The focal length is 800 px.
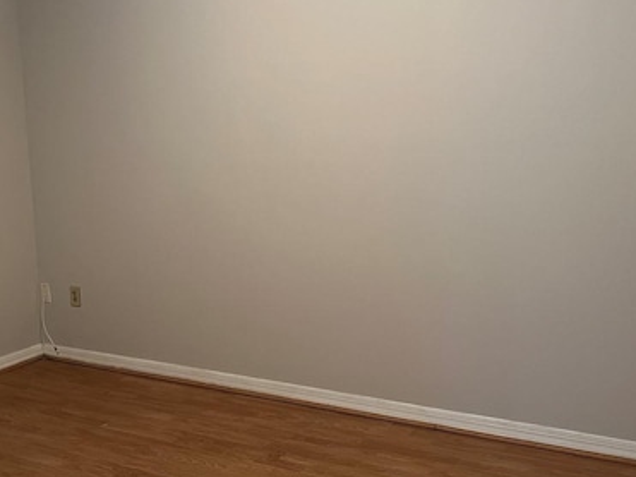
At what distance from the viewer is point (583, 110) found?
3.13 meters

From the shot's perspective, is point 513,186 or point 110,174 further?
point 110,174

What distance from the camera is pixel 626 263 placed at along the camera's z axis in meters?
3.15

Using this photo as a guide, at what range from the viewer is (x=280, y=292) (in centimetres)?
389

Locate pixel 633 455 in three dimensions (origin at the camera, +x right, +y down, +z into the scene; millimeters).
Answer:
(1210, 838, 3249)

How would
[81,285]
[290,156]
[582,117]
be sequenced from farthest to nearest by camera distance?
[81,285] → [290,156] → [582,117]

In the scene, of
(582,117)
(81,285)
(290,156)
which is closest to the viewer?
(582,117)

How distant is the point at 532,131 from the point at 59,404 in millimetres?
2576

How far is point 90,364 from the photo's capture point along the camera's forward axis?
453 centimetres

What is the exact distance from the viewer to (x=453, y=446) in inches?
133

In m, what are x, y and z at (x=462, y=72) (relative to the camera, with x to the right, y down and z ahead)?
(0.58, -0.67, 3.31)

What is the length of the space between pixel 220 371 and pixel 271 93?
146 cm

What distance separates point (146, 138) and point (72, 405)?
142cm

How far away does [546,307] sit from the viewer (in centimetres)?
331

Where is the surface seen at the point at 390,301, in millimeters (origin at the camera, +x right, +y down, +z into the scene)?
(316, 279, 3620)

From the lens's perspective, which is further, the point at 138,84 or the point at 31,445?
the point at 138,84

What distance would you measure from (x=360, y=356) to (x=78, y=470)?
136 centimetres

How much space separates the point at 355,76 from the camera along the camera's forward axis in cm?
352

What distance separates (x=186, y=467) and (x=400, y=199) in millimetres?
1441

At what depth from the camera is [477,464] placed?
3.22 meters

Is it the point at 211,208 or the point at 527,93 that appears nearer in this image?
the point at 527,93

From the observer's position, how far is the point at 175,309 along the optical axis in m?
4.21

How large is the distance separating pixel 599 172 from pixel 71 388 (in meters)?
2.78
